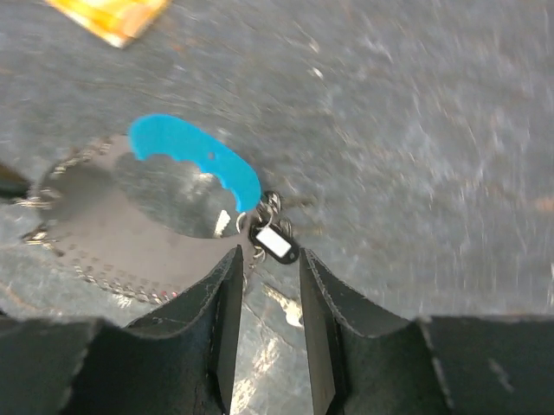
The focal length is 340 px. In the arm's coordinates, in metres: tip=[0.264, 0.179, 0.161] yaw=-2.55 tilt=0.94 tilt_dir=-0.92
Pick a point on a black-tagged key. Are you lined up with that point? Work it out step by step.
Black-tagged key: pixel (270, 238)
Going straight down, the gripper lands at: (285, 244)
Gap right in the image ≈ -0.013 m
Gap up in the image ≈ 0.005 m
Image right, in the arm's axes = (cos(yaw), sin(yaw)) = (cos(-2.55), sin(-2.55)) = (-0.830, -0.558)
Image up, in the arm's axes = (-sin(yaw), cos(yaw)) = (0.558, -0.830)
Move = gap right × image right + gap up × image up = -0.013 × (-0.830, -0.558) + 0.005 × (0.558, -0.830) = (0.014, 0.003) m
Goal = tip + move = (0.264, 0.179) + (0.014, 0.003) = (0.278, 0.182) m
Length of the move = √(0.014² + 0.003²) = 0.014 m
Lined up (within 0.02 m)? 0.014 < 0.02, so yes
